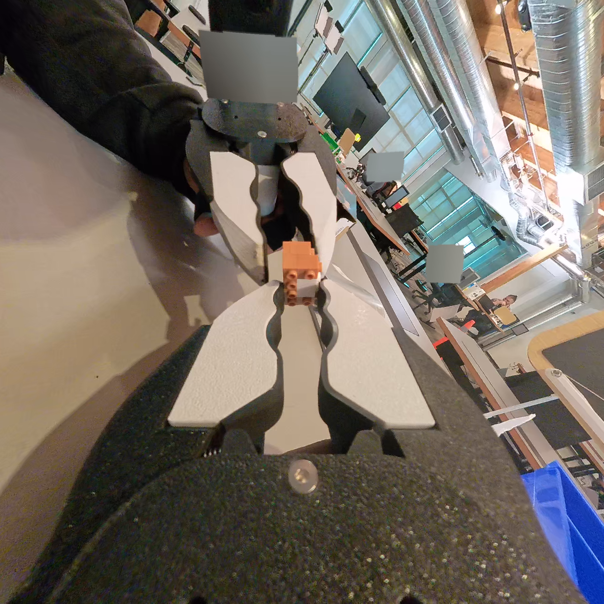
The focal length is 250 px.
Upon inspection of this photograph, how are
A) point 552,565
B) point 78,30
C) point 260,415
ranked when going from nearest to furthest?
point 552,565, point 260,415, point 78,30

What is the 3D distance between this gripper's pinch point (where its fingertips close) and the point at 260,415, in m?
0.09

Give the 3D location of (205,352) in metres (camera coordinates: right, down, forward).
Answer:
(-0.031, 0.016, 0.083)

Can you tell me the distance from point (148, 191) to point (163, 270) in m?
0.10

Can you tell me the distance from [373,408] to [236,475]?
0.120 feet

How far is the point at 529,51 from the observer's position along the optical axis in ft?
10.50

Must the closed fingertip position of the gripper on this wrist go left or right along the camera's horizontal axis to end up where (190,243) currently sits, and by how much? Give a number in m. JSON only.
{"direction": "left", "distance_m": 0.107}

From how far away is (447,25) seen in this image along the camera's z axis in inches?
134.08

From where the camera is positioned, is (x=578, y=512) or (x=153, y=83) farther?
(x=578, y=512)

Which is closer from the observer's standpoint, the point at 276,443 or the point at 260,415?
the point at 260,415

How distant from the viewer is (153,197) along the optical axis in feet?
0.81

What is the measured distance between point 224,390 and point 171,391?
14 millimetres

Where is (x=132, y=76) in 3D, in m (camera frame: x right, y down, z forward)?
(-0.146, -0.195, 0.219)

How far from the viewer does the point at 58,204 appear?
0.576 feet

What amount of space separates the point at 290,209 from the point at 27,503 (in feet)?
0.61

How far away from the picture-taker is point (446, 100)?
186.97 inches

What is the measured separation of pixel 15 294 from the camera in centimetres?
13.1

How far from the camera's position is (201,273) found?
0.758 feet

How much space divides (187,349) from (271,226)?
0.493 feet

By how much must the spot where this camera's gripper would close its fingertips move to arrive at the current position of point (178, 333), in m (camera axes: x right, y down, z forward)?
(-0.087, 0.032, 0.036)

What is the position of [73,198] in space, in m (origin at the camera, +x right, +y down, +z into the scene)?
(-0.168, -0.077, 0.186)

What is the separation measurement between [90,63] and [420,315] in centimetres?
492.2

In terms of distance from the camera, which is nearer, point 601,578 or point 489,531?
point 489,531

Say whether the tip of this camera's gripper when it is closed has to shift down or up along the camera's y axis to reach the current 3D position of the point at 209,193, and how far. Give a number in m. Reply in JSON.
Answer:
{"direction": "up", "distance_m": 0.052}

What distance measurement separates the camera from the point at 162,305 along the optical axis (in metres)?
0.18

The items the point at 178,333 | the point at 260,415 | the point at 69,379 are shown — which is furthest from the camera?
the point at 178,333

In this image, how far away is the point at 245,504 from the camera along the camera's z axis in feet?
0.15
